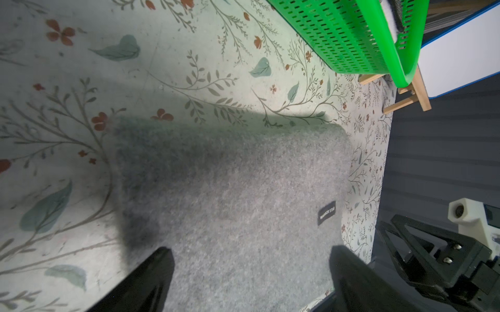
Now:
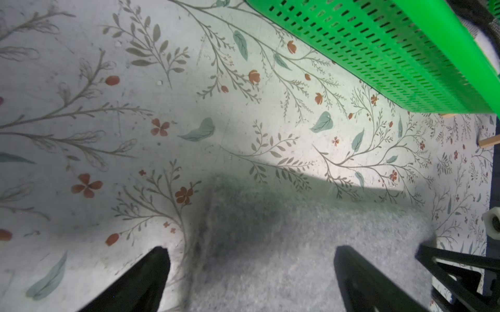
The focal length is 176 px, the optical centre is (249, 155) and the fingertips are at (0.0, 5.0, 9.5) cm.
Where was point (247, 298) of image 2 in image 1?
[184, 229]
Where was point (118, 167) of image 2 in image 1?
[1, 75]
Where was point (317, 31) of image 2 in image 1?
out of view
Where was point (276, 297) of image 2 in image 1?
[215, 221]
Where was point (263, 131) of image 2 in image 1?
[200, 64]
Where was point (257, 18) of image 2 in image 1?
out of view
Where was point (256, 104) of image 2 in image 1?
[190, 33]
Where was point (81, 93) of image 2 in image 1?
out of view
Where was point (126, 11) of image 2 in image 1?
out of view
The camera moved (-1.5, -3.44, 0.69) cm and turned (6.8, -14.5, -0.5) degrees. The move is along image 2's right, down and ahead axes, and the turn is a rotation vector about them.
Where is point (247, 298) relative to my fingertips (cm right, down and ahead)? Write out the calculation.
Match in image 1: (184, 229)
Lens distortion: small
Corrected for the turn = (184, 229) rotated by (-6.8, 14.5, 0.5) degrees = (228, 249)
Disparity in y = 249 - 298 = -49 px
Pixels from centre = 249 - 155 = 94 px
Depth = (focal length × move down - pixels from centre × move ahead) / disparity = (176 × (-3.44) - 94 × 0.69) / (-49) = (-605.44 - 64.86) / (-49) = -670.3 / (-49) = 13.7 cm
Right of the camera ≈ -0.2 cm
Down from the camera ≈ 10.5 cm
Offset = (right, down, depth) - fingertips = (-0.2, 10.5, 13.7) - (0.0, 5.0, 9.5) = (-0.2, 5.5, 4.2) cm
If I closed now, would that point be between the fingertips? no
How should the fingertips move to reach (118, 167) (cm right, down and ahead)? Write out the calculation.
Match in image 1: (1, 75)
Lens distortion: small
Corrected for the turn = (1, 75) rotated by (-6.8, 14.5, 0.5) degrees = (107, 113)
Disparity in y = 113 - 167 = -54 px
Pixels from centre = 113 - 155 = -42 px
Depth = (focal length × move down - pixels from centre × move ahead) / disparity = (176 × (-3.44) - (-42) × 0.69) / (-54) = (-605.44 - (-28.98)) / (-54) = -576.46 / (-54) = 10.7 cm
Right of the camera = (x - centre x) × depth / focal length = (118 - 249) × 10.7 / 176 = -8.0 cm
Down from the camera = (y - centre y) × depth / focal length = (167 - 155) × 10.7 / 176 = 0.7 cm
Offset = (right, down, depth) - fingertips = (-8.0, 0.7, 10.7) - (0.0, 5.0, 9.5) = (-8.0, -4.3, 1.2) cm
If I closed now, would that point be between the fingertips? no
